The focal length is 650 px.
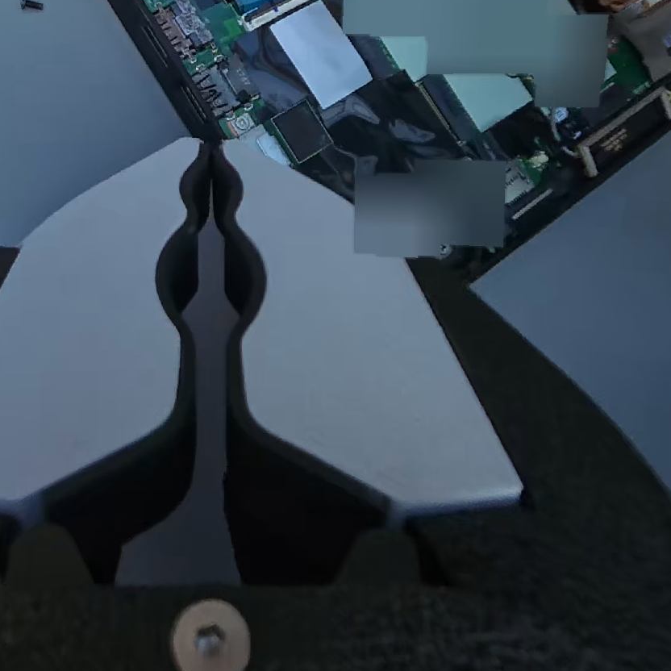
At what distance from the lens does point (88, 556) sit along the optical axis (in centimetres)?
7.4

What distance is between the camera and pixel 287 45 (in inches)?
6.75

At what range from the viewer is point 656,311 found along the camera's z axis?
23.7 centimetres

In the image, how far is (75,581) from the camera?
0.192ft

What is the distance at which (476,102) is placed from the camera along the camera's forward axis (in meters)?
0.199

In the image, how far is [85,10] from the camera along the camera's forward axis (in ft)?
0.519

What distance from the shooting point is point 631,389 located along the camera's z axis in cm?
23.1

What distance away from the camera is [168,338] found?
0.079 m

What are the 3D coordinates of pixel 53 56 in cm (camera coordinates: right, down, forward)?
(-7.7, -7.6, 15.5)

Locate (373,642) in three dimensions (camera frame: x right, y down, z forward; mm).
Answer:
(2, 22, 56)

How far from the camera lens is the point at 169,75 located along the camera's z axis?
0.534ft
